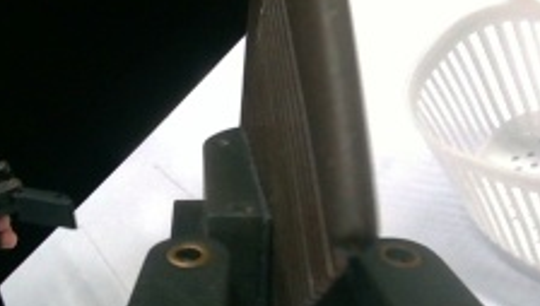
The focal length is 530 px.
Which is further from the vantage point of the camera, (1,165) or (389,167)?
(389,167)

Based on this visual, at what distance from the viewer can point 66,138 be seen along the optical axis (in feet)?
3.781

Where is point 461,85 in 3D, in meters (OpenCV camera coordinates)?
(0.104, -0.037, 0.301)

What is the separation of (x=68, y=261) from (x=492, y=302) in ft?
1.213

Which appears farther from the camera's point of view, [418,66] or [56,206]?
[56,206]

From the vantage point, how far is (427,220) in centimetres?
32.9

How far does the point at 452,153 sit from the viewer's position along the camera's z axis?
23.2 cm

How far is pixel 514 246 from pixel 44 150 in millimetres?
1067

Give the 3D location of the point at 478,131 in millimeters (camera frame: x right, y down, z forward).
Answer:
(120, -13, 320)

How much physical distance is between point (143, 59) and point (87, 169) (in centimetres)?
29.4

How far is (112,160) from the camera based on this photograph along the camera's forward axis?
4.059 feet

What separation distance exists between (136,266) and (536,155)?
0.997 feet

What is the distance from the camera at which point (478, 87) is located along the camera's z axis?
0.309 m

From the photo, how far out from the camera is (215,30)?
1306mm

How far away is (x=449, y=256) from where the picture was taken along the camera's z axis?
1.010 ft

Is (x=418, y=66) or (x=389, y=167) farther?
(x=389, y=167)

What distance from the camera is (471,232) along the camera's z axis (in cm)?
31.1
